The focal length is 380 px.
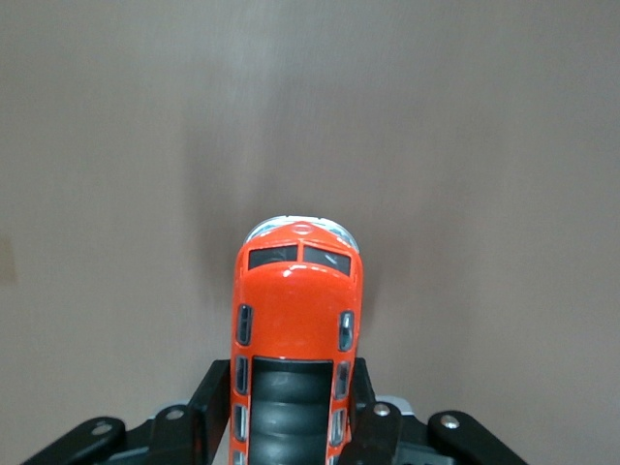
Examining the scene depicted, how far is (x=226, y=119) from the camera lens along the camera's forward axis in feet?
0.517

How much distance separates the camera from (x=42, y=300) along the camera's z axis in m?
0.166

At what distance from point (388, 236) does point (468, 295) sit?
4.7cm

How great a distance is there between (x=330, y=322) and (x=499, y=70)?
12.8cm

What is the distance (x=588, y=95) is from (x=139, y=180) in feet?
0.646

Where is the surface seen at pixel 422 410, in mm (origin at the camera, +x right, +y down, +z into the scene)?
(53, 83, 179)

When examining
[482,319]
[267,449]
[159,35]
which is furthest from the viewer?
[482,319]

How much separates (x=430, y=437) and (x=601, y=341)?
12.6cm

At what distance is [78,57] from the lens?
15.2 centimetres

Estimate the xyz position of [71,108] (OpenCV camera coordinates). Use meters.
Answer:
(-0.101, -0.053, 0.155)

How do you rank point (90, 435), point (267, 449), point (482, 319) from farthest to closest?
point (482, 319), point (267, 449), point (90, 435)

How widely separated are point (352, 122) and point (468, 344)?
11.5 cm

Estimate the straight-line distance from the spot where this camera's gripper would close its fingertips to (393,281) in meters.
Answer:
0.063

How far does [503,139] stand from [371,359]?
115mm

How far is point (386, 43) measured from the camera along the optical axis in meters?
0.155

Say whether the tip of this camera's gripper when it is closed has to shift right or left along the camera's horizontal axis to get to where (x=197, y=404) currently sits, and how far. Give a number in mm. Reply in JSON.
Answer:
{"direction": "left", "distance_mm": 28}

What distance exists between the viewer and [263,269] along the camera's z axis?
0.398ft

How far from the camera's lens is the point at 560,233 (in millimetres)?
169

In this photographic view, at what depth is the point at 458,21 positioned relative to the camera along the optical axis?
15.5 cm

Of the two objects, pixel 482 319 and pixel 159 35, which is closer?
pixel 159 35

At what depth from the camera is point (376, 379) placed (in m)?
0.176

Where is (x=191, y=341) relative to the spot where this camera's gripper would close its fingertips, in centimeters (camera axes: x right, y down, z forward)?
(-4.5, -1.4, 0.7)

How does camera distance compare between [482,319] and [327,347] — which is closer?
[327,347]

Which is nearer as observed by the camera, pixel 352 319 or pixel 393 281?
pixel 352 319

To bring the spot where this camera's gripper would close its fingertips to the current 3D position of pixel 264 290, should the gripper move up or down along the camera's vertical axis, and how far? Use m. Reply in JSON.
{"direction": "up", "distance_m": 0.045}

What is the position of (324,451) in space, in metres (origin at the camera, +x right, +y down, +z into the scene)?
(0.004, 0.072, 0.125)

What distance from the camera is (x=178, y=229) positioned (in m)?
0.163
